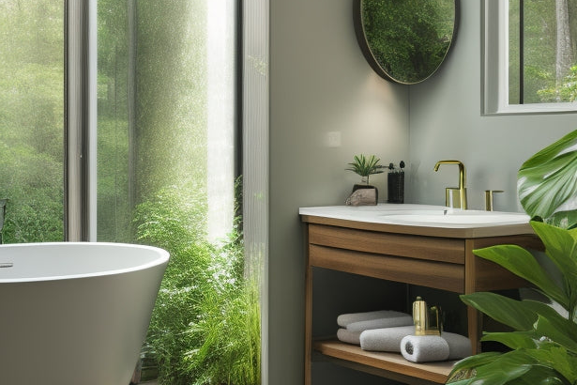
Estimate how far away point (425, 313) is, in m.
3.238
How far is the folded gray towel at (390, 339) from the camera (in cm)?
331.4
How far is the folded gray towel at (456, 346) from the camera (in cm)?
314.8
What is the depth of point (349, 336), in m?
3.482
